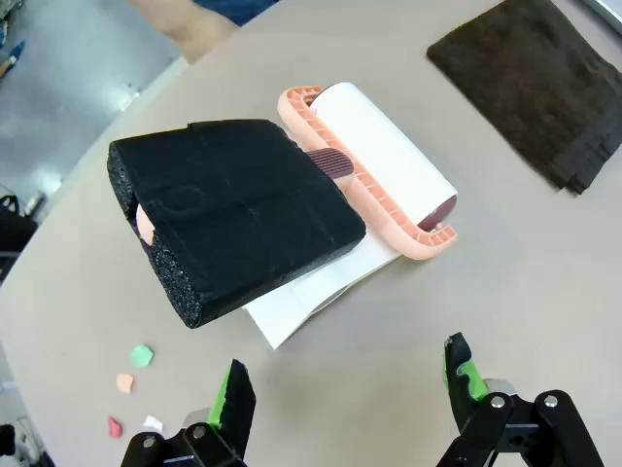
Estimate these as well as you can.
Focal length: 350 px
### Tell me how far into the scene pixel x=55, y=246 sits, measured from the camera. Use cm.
30.3

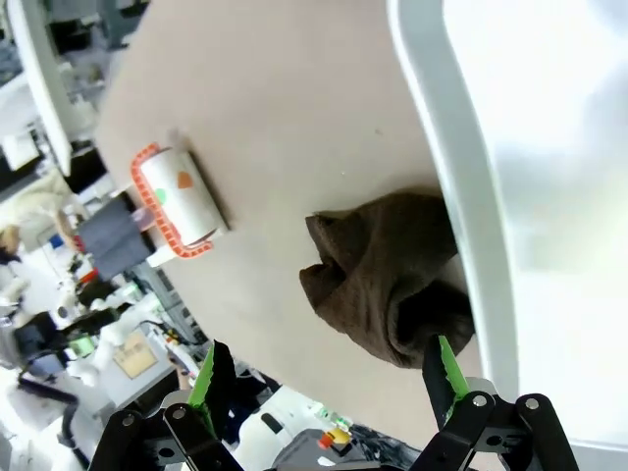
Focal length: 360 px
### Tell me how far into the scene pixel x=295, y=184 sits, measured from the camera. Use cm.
28.7

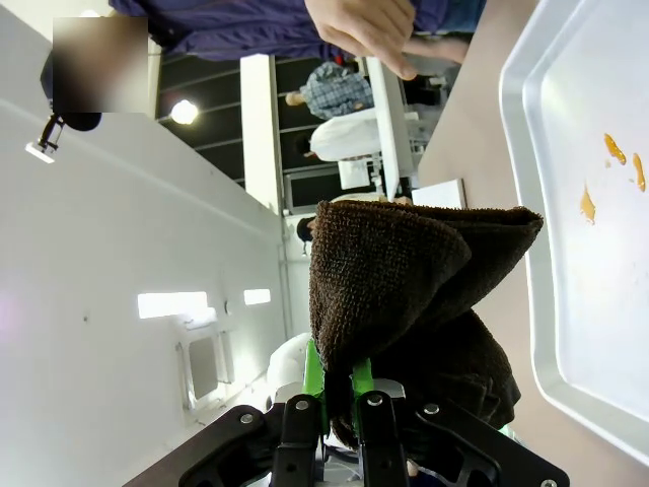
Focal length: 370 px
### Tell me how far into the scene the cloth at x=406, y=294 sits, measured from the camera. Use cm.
11.8

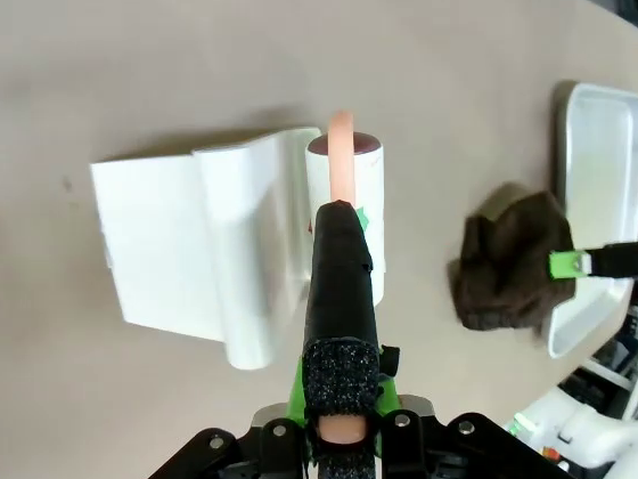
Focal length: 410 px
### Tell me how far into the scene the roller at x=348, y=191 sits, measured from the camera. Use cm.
17.8

